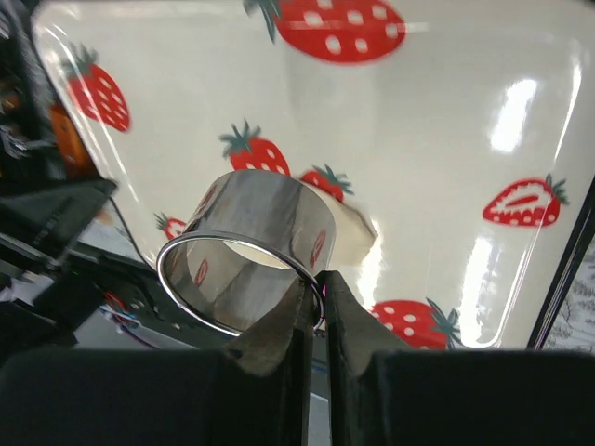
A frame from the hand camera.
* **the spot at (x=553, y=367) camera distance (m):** 0.031
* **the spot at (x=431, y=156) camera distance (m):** 0.214
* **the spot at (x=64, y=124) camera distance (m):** 0.335
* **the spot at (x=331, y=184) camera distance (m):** 0.258
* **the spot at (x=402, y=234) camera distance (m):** 0.257
